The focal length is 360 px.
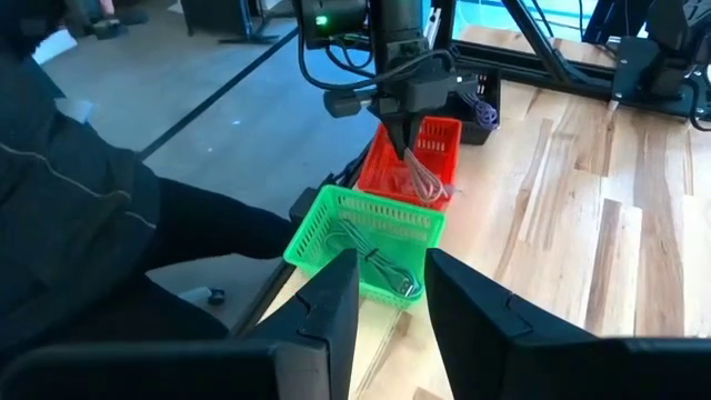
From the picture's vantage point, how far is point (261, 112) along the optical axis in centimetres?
203.5

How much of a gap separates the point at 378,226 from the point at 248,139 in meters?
1.60

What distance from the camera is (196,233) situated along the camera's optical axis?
59.8 cm

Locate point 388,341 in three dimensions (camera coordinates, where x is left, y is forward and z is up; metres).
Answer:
(-0.028, 0.383, -0.150)

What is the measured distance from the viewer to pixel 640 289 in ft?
1.30

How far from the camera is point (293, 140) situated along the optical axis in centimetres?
185.7

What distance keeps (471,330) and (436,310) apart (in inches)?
0.85

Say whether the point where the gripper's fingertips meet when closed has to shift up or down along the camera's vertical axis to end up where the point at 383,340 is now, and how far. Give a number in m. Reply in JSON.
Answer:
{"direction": "down", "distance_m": 0.130}

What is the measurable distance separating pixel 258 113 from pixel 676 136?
1873 mm

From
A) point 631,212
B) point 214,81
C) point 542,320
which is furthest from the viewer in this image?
point 214,81

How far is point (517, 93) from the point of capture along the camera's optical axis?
63.1cm

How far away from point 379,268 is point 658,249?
33.5 cm

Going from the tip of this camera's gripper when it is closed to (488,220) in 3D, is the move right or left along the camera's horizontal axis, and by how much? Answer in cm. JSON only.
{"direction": "right", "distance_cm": 15.3}

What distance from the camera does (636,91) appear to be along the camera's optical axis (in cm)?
57.6

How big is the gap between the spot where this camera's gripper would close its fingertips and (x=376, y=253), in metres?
0.30

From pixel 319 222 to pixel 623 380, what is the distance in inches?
16.35

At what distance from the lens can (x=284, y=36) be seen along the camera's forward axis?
2584mm

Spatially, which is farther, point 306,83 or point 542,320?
point 306,83

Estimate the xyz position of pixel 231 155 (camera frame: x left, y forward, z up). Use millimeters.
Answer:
(666, 1830, 234)

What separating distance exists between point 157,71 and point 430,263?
112.12 inches

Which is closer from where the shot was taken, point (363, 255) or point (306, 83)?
point (363, 255)

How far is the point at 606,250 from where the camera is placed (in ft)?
1.41

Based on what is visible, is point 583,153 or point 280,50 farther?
point 280,50

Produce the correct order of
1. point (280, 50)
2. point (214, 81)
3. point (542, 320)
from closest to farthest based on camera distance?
1. point (542, 320)
2. point (214, 81)
3. point (280, 50)

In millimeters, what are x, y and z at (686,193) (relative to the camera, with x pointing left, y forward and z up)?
(-427, 470, 9)

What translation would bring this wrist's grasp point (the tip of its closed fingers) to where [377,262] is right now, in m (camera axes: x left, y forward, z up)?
(-0.006, 0.285, -0.049)

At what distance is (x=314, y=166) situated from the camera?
5.657 ft
